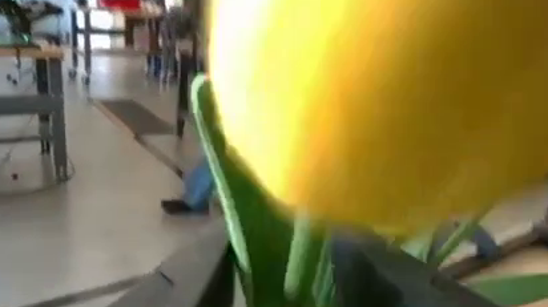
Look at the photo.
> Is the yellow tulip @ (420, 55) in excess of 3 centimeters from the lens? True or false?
True.
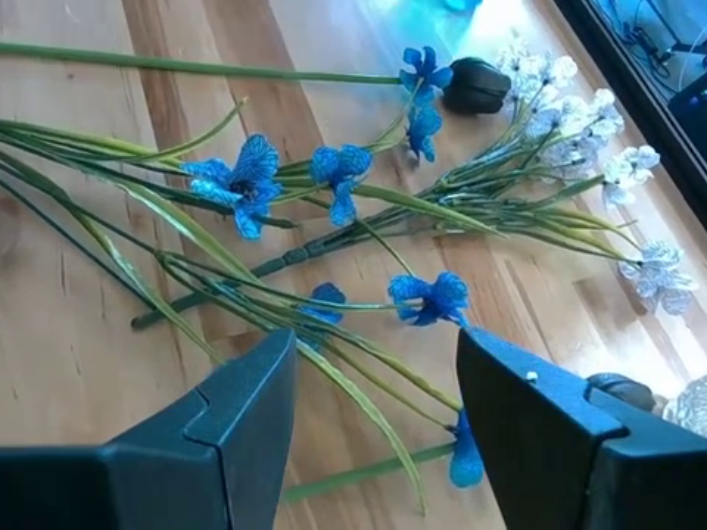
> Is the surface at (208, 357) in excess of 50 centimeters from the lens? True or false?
False.
